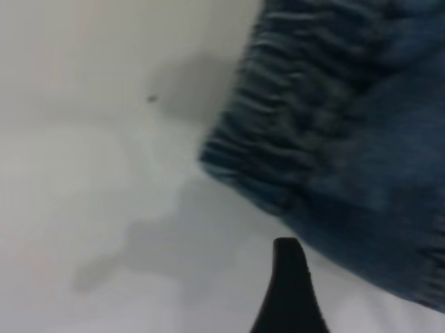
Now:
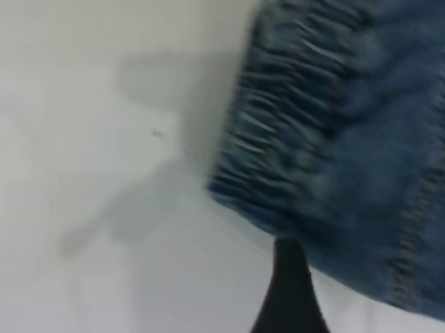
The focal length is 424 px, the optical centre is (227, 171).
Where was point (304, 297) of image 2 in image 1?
on the gripper
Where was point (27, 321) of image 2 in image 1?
out of view
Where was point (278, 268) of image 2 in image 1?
on the gripper
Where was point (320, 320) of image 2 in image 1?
on the gripper
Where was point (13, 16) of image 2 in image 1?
out of view
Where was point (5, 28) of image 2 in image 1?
out of view
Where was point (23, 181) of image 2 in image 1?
out of view
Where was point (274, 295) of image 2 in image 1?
on the gripper
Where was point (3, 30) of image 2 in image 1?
out of view
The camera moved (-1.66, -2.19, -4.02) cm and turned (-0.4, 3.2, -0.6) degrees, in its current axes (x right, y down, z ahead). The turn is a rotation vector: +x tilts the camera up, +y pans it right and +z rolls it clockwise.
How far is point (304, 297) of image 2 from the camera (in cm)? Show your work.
In image 1: it moves with the camera, so can't triangulate
Estimated depth ≈ 9.3 cm
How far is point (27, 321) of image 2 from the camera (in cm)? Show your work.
In image 1: out of view, so can't triangulate
Estimated depth ≈ 20.9 cm
